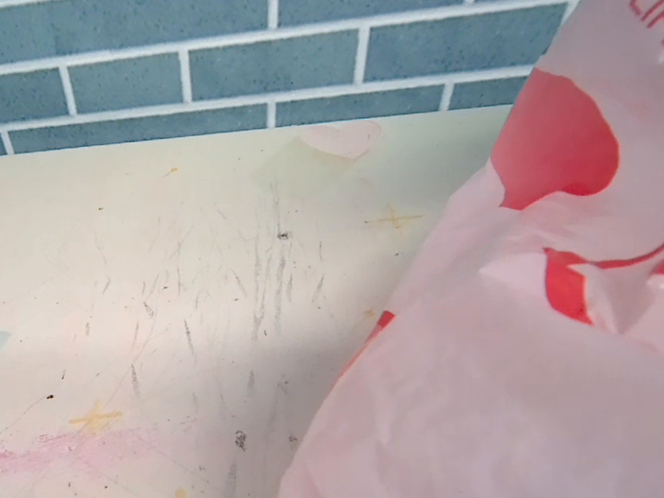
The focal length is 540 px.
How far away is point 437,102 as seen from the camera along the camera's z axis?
18.62 inches

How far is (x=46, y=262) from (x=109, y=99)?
17.1 centimetres

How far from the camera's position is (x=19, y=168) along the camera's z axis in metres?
0.381

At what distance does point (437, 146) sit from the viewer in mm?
404

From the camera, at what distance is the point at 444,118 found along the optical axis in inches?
17.09

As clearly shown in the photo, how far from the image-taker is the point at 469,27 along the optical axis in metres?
0.446

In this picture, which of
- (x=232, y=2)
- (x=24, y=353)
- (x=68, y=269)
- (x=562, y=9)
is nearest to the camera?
(x=24, y=353)

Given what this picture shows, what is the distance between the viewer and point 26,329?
25.6 cm

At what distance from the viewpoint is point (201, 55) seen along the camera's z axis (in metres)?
0.421

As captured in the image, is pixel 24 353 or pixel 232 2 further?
pixel 232 2

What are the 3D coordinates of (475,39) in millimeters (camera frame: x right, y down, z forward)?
(86, -126, 451)

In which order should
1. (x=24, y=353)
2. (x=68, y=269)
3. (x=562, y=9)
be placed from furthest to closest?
1. (x=562, y=9)
2. (x=68, y=269)
3. (x=24, y=353)

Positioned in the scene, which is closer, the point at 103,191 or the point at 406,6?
the point at 103,191

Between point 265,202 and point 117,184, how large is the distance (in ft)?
0.351

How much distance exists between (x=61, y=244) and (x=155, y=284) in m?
0.078

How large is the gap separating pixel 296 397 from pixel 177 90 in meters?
0.281

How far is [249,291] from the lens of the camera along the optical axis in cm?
29.0

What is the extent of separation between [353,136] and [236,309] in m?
0.174

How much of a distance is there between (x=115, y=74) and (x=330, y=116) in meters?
0.169

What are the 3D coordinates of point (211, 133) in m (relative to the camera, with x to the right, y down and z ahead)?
(-0.100, -0.087, 0.455)

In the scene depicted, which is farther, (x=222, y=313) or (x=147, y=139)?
(x=147, y=139)

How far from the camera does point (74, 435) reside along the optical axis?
0.209 m

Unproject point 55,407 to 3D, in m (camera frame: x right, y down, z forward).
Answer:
(-0.124, 0.066, 0.219)
